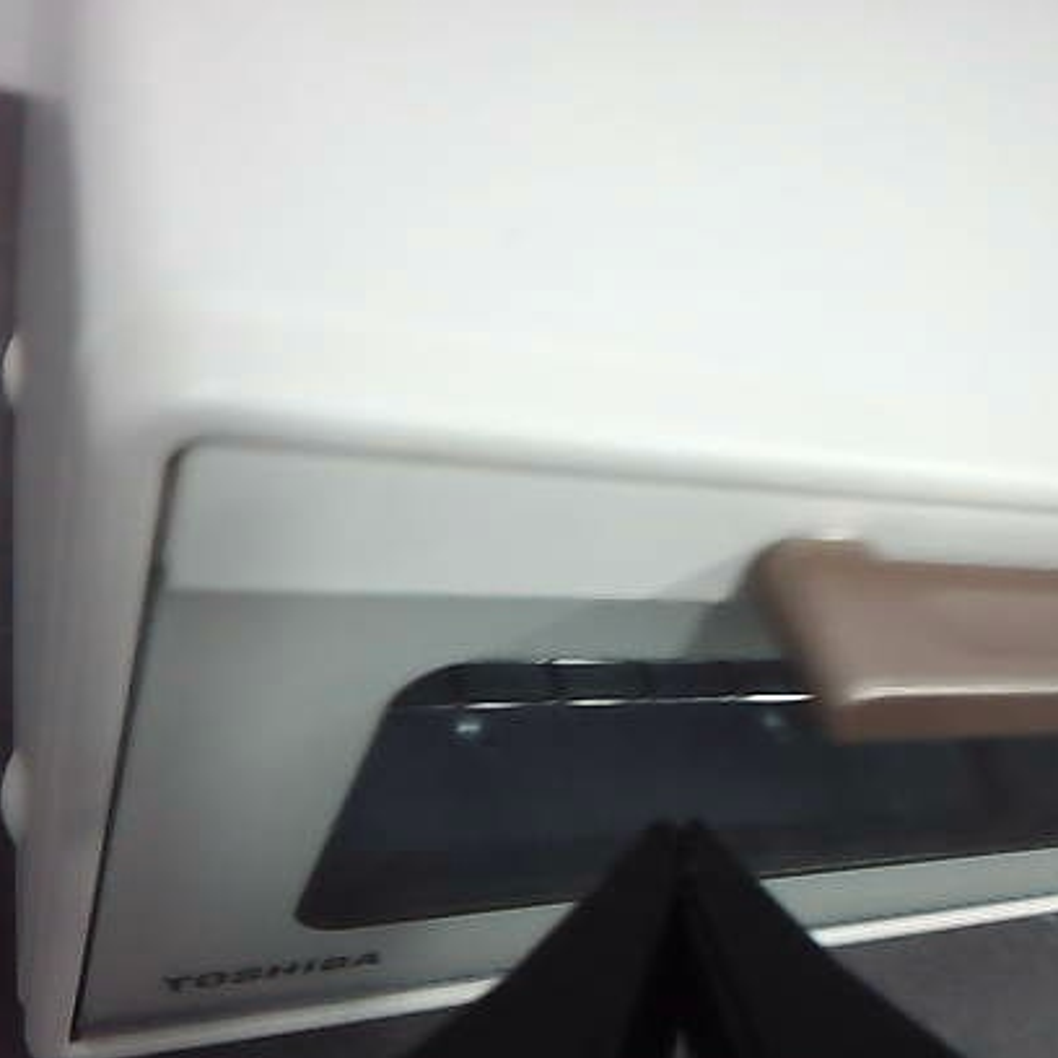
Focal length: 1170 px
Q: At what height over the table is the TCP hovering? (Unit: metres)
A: 0.19 m
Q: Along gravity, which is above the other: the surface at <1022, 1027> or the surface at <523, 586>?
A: the surface at <523, 586>
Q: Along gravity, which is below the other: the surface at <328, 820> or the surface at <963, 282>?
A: the surface at <328, 820>
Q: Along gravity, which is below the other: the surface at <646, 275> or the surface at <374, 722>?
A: the surface at <374, 722>
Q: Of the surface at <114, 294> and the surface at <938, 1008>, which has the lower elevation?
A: the surface at <938, 1008>
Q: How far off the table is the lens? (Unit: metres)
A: 0.29 m
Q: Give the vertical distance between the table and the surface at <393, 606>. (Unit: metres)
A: 0.18 m
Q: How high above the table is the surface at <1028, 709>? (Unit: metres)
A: 0.19 m
